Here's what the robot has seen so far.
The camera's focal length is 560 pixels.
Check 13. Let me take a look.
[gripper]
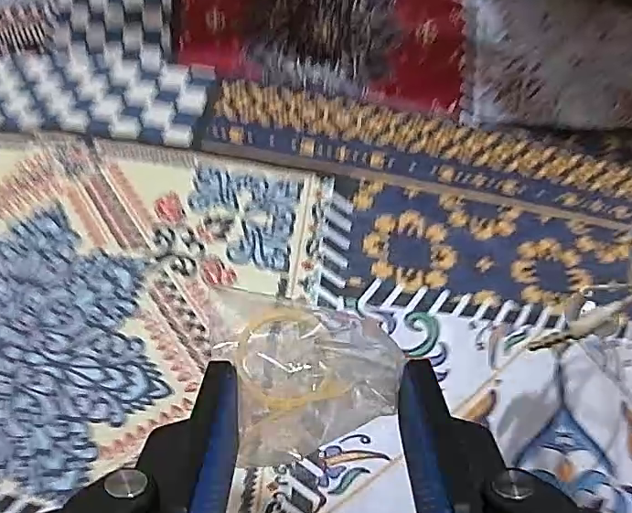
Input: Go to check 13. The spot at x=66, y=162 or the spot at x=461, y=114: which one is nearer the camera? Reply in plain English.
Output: The spot at x=66, y=162, by the look of it.
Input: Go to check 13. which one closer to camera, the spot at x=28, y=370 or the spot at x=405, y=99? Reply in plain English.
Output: Pretty sure it's the spot at x=28, y=370.
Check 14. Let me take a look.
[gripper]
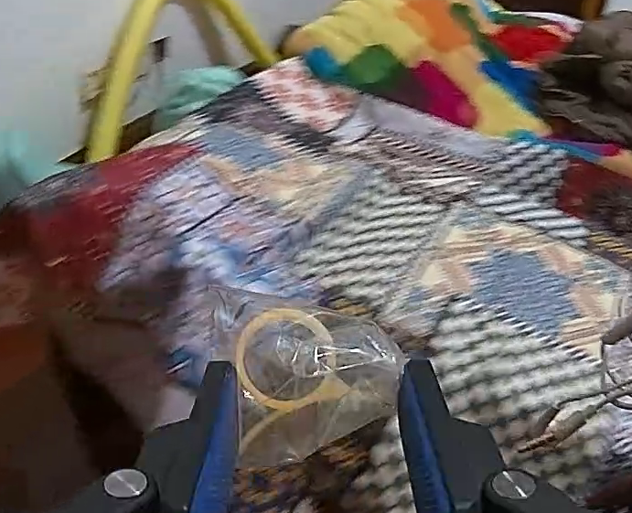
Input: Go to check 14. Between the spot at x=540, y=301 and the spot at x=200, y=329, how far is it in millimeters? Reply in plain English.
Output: 346 millimetres
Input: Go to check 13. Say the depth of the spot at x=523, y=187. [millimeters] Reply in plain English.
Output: Estimated at 282 millimetres.
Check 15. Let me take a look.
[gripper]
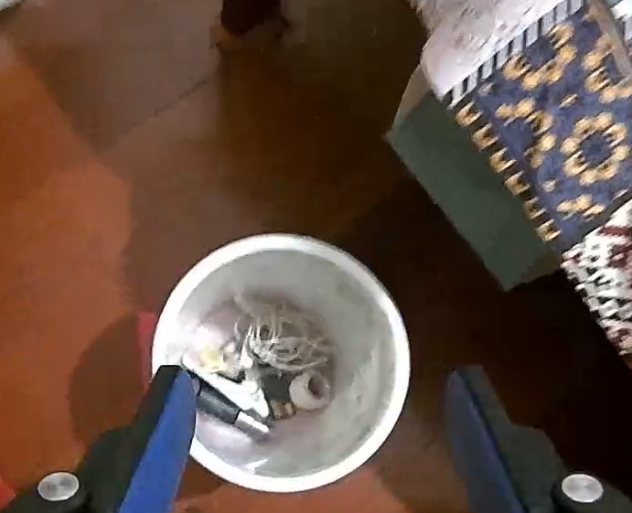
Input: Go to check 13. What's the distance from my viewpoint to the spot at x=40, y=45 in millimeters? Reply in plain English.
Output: I'd estimate 368 millimetres.
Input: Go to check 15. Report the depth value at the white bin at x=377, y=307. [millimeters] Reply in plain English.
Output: Roughly 420 millimetres.
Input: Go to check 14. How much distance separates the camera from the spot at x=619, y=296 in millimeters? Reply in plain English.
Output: Its depth is about 577 millimetres.
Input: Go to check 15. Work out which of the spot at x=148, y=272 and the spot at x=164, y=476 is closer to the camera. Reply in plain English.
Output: Pretty sure it's the spot at x=164, y=476.
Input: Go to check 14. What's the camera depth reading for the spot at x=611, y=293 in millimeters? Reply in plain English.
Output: About 578 millimetres from the camera.
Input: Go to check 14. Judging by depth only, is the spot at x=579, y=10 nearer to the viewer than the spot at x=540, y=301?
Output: No.
